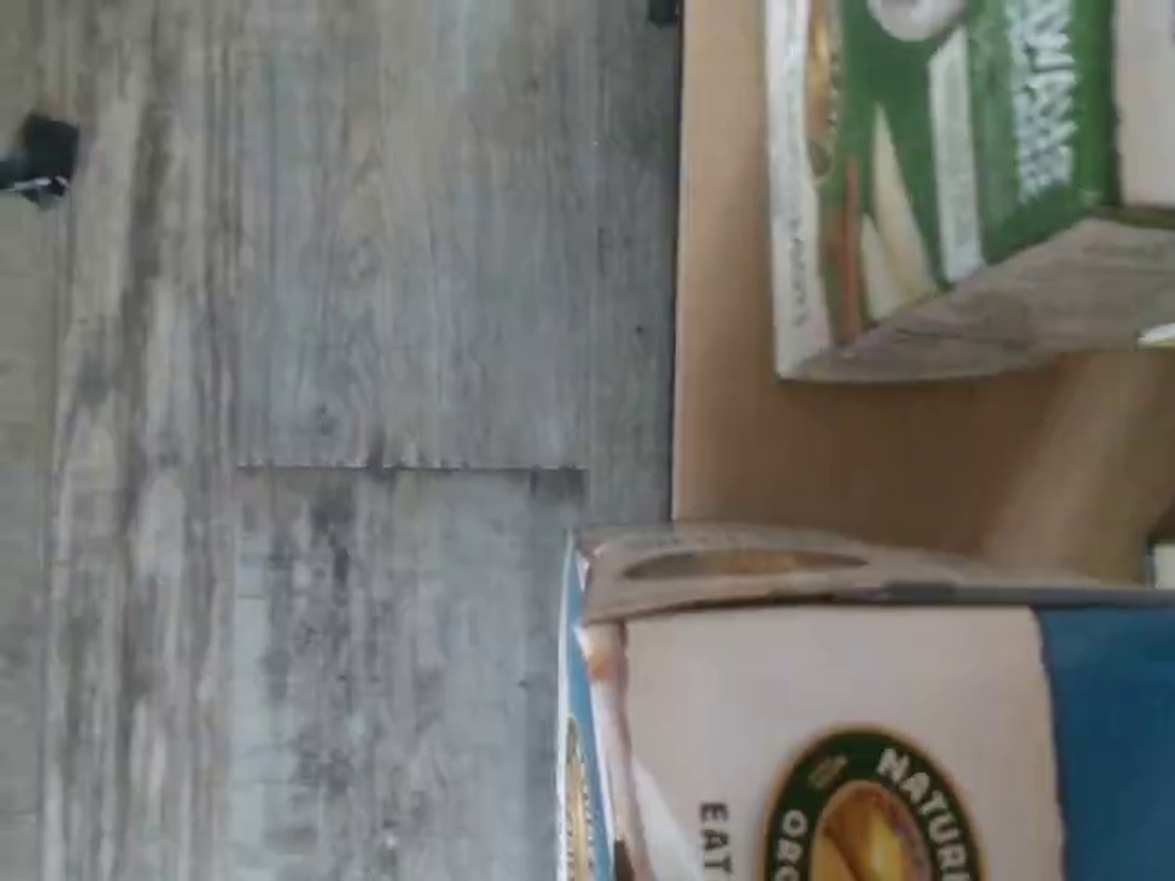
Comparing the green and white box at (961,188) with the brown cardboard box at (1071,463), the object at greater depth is the brown cardboard box.
